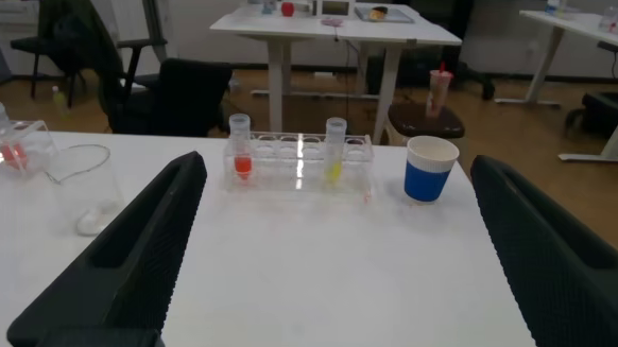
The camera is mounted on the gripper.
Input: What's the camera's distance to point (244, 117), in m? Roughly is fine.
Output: 0.5 meters
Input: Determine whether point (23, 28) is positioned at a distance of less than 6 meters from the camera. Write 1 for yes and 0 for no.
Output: 1
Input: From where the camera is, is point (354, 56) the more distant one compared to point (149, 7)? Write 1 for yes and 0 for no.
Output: 1
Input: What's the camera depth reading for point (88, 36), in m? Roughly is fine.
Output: 1.2 meters
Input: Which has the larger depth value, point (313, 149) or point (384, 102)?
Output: point (384, 102)
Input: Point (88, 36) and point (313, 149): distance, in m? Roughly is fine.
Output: 1.0 meters
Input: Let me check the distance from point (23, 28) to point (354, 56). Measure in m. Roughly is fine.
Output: 2.8 meters
